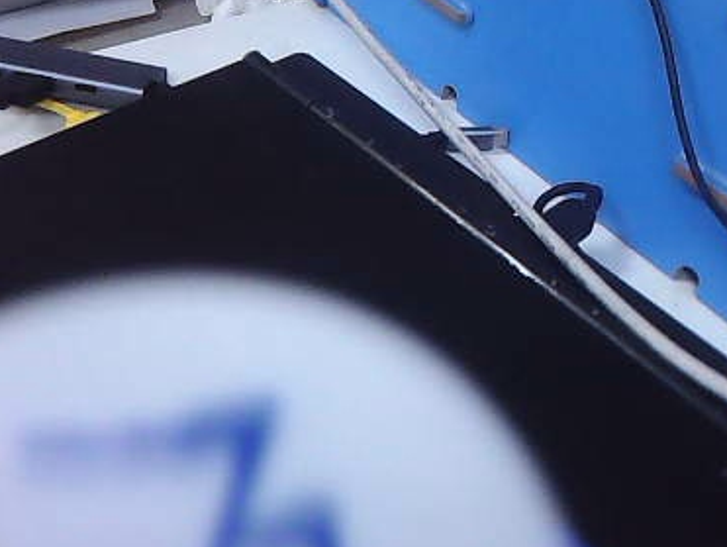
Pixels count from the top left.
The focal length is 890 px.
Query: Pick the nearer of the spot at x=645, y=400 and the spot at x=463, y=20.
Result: Should be the spot at x=645, y=400.
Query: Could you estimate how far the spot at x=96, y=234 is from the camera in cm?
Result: About 29.9 cm from the camera.
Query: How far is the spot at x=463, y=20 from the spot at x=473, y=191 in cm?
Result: Around 8.5 cm, point to point.
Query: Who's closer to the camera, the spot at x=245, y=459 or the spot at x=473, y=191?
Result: The spot at x=245, y=459, by the look of it.
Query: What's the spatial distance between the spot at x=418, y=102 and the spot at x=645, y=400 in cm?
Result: My estimate is 17.1 cm.
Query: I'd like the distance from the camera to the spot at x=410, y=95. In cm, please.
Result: That's 38.0 cm.
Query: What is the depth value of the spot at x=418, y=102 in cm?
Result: The depth is 37.7 cm.
